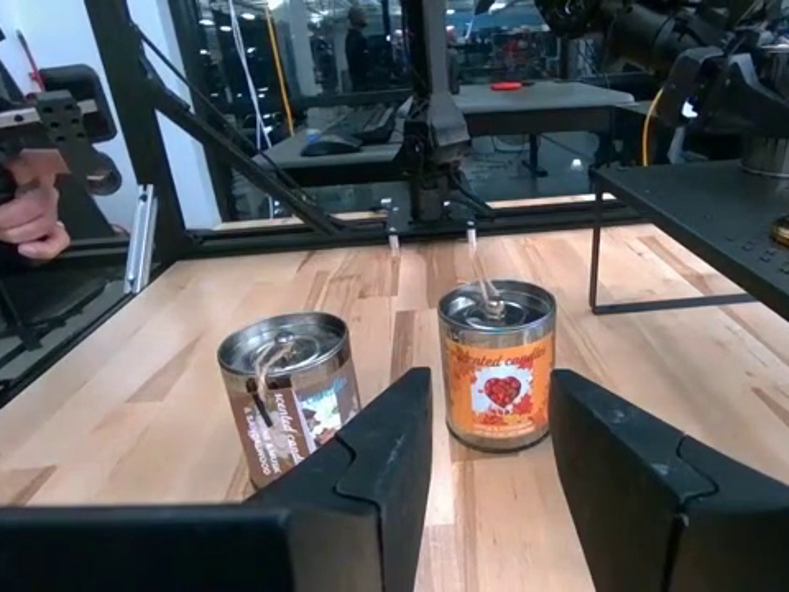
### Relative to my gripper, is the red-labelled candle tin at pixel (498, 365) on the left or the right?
right

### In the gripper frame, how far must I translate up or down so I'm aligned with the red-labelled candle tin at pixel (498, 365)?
down: 9.7 cm

